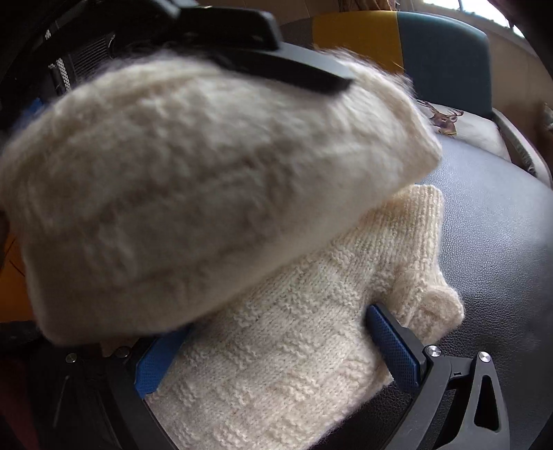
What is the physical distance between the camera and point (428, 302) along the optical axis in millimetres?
87

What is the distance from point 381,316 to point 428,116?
2.199 ft

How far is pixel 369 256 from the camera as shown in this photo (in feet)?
0.351

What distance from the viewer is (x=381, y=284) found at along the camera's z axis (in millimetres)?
101

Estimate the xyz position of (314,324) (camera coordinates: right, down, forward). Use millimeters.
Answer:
(18, 39, 92)

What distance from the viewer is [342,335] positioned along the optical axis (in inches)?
3.51

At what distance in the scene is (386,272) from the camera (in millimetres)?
102

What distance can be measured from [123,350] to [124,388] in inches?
0.95

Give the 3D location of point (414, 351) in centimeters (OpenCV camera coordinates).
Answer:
(5.4, 4.3, 6.1)

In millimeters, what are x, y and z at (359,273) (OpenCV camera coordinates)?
(44, 17, 103)

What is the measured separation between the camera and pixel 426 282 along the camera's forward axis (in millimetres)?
91

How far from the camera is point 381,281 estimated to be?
10.2cm

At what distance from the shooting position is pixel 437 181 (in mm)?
171

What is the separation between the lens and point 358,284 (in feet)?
0.332
